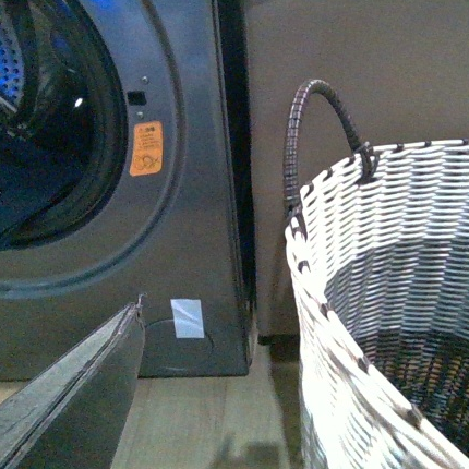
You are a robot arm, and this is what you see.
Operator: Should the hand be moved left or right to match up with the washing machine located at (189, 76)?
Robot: left
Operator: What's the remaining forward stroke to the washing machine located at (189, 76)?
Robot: 319mm
